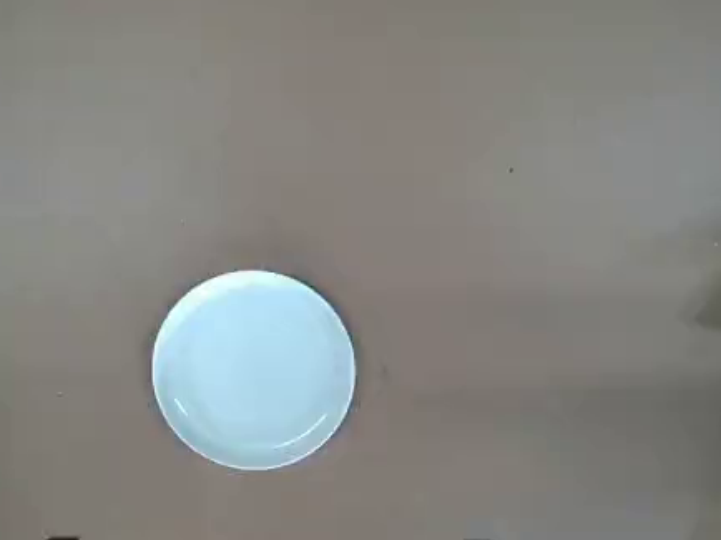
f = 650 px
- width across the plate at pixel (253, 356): 184 millimetres
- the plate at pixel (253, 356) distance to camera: 594 millimetres
